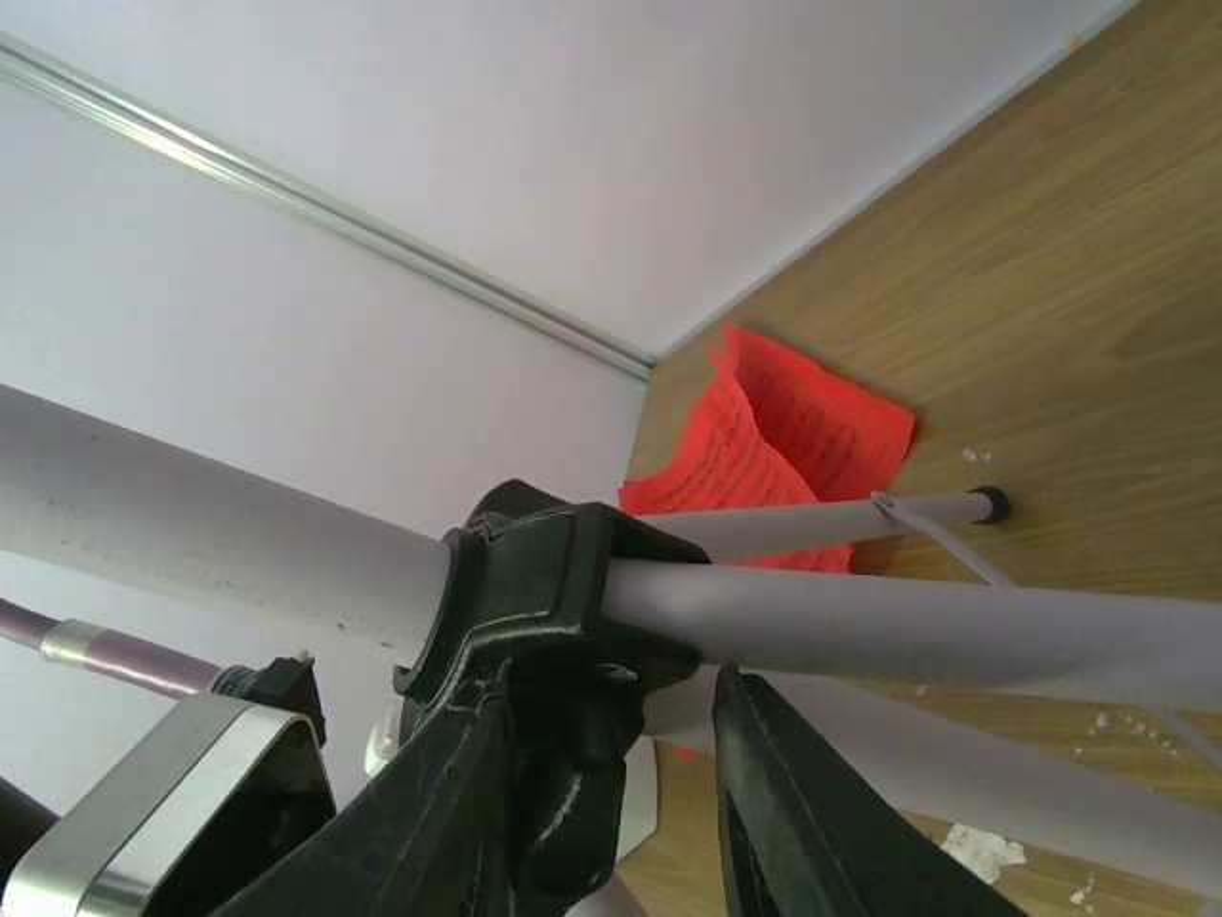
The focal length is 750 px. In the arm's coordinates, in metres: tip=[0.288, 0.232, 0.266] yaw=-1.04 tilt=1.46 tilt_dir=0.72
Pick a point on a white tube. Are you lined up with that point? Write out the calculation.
White tube: at (1016, 640)
Spot straight below the gripper: (617, 718)
Error right in the image ~ 0.031 m
Error up in the image ~ 0.009 m
Image right, in the arm's axes = (cos(yaw), sin(yaw)) = (cos(-1.04), sin(-1.04)) = (0.506, -0.862)
Image up, in the arm's axes = (-sin(yaw), cos(yaw)) = (0.862, 0.506)
Move = error right * image right + error up * image up = 0.031 * (0.506, -0.862) + 0.009 * (0.862, 0.506) = (0.023, -0.022) m
New position = tip + move = (0.288, 0.232) + (0.023, -0.022) = (0.311, 0.210) m
Length of the move = sqrt(0.023**2 + (-0.022)**2) = 0.032 m
Lined up (within 0.02 m)? 0.032 >= 0.02, so no
